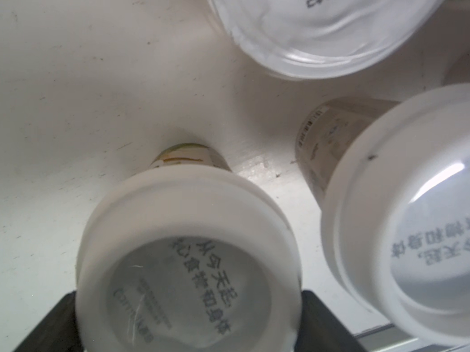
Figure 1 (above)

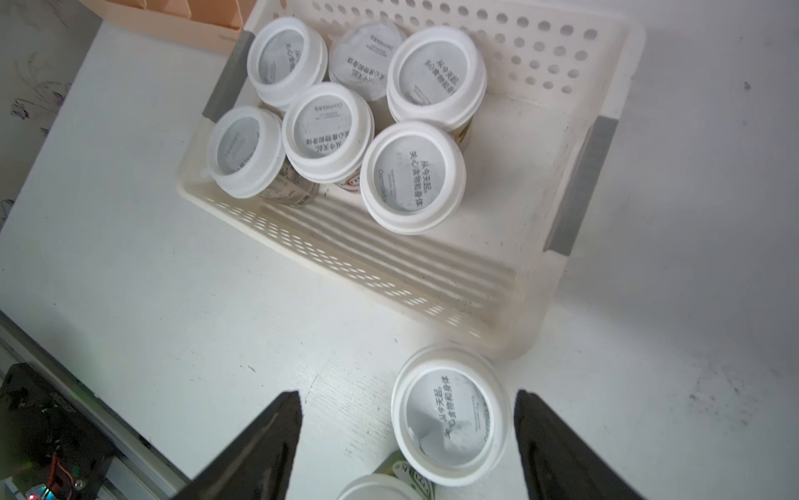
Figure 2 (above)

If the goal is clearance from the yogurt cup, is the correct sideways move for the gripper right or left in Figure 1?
Left.
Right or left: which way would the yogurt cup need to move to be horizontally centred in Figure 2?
Right.
